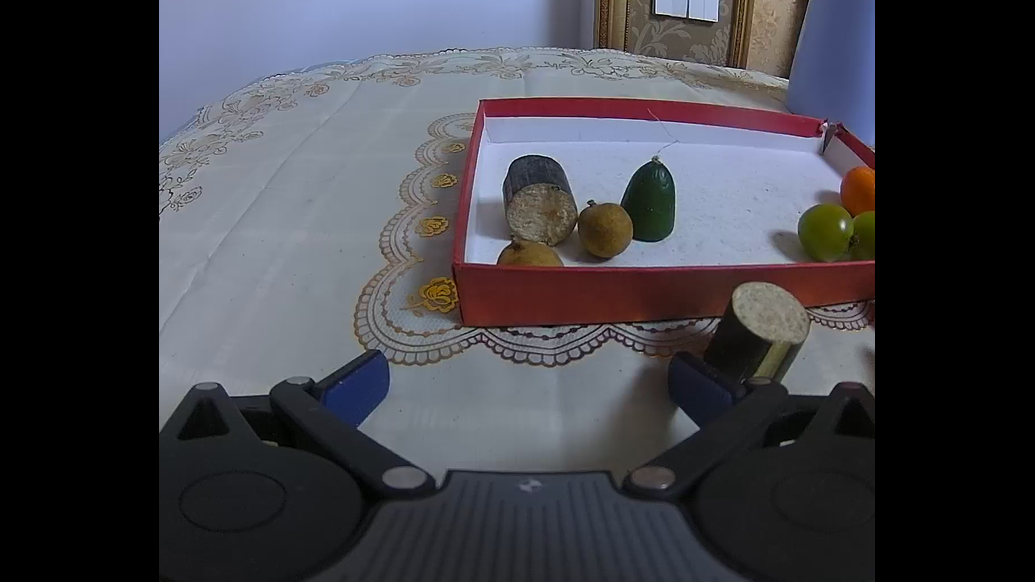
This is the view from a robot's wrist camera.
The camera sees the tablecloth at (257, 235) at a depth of 222mm.
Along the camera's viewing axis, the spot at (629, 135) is 290mm out.
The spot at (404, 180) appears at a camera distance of 262mm.
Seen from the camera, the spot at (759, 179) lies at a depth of 259mm.
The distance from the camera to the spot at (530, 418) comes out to 140mm.
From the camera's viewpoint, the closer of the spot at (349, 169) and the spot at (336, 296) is the spot at (336, 296).
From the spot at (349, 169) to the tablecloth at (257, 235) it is 87mm.
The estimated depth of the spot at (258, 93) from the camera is 475mm.
